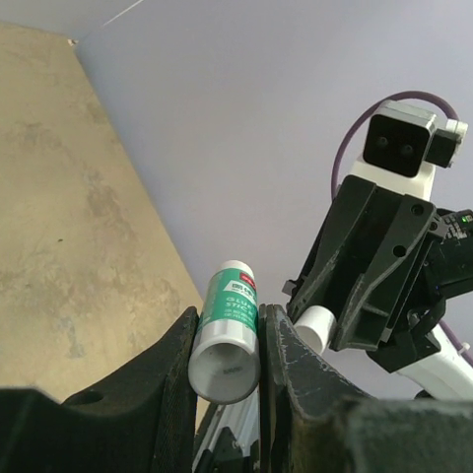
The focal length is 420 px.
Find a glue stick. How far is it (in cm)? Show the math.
Location: (226, 347)
Edge pixels: (197, 332), (255, 332)
Apparent span = 255 - 197 = 58 px
Actual span ≈ 1.6 cm
Depth = focal length × actual span / apparent span = 420 × 1.6 / 58 = 11.6 cm
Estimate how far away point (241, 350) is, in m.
0.114
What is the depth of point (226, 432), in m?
0.768
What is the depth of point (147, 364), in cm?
9.0
